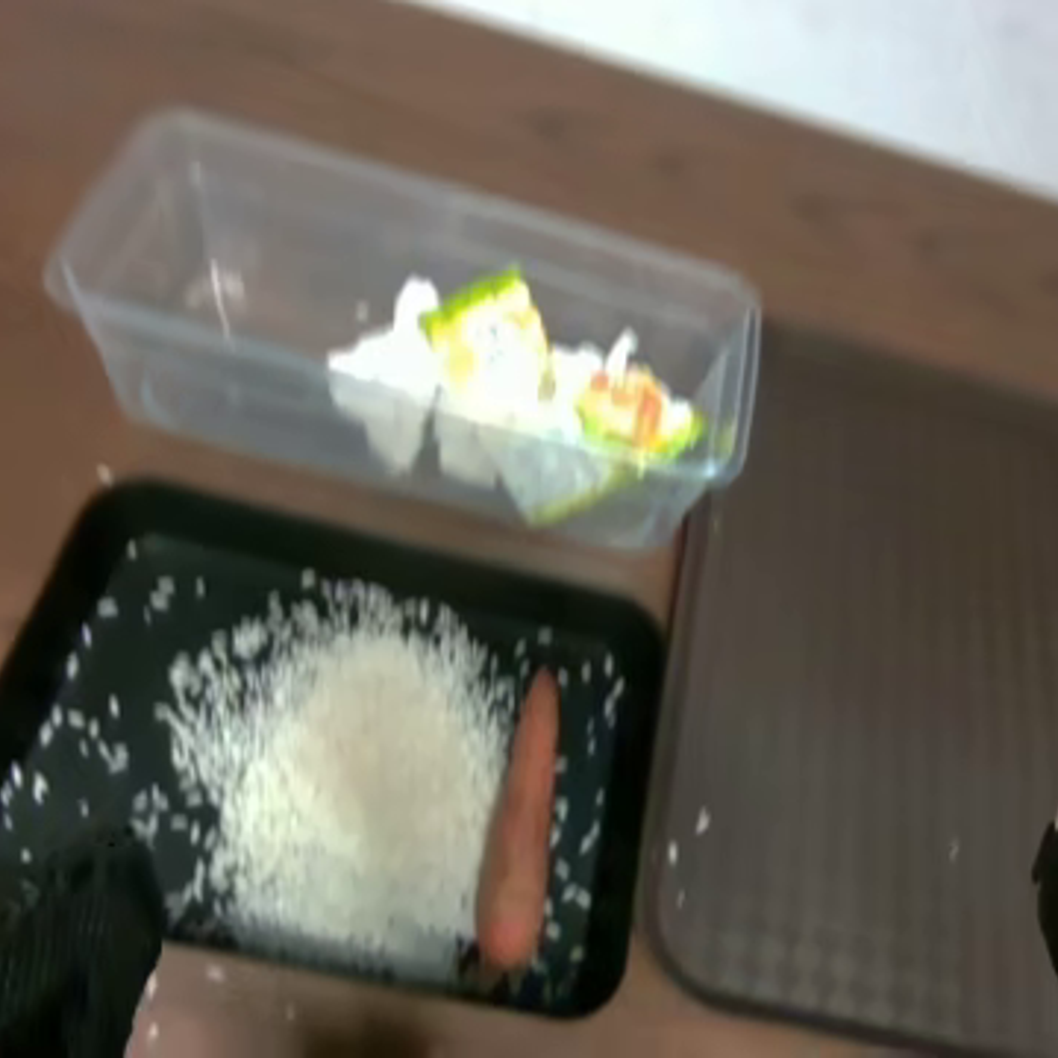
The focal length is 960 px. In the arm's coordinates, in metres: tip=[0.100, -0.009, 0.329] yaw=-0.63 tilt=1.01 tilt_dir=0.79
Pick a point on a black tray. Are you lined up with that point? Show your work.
Black tray: pixel (242, 553)
Going straight down, the gripper lands at: (385, 1034)
Offset right in the image ≈ -0.094 m
Offset up in the image ≈ 0.206 m
Image right, in the arm's axes = (cos(yaw), sin(yaw)) = (cos(-0.63), sin(-0.63)) = (0.808, -0.589)
Image up, in the arm's axes = (-sin(yaw), cos(yaw)) = (0.589, 0.808)
Move = offset right × image right + offset up × image up = -0.094 × (0.808, -0.589) + 0.206 × (0.589, 0.808) = (0.045, 0.222) m
Goal = tip + move = (0.100, -0.009) + (0.045, 0.222) = (0.145, 0.213) m
Distance to move = √(0.045² + 0.222²) = 0.227 m
Lined up (within 0.02 m)? 0.227 ≥ 0.02, so no
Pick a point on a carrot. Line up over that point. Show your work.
Carrot: pixel (509, 912)
Going straight down, the gripper lands at: (385, 1034)
Offset right in the image ≈ 0.043 m
Offset up in the image ≈ 0.044 m
Image right, in the arm's axes = (cos(yaw), sin(yaw)) = (cos(-0.63), sin(-0.63)) = (0.808, -0.589)
Image up, in the arm's axes = (-sin(yaw), cos(yaw)) = (0.589, 0.808)
Move = offset right × image right + offset up × image up = 0.043 × (0.808, -0.589) + 0.044 × (0.589, 0.808) = (0.061, 0.010) m
Goal = tip + move = (0.100, -0.009) + (0.061, 0.010) = (0.161, 0.001) m
Distance to move = √(0.061² + 0.010²) = 0.062 m
Lined up already (within 0.02 m)? 0.062 ≥ 0.02, so no
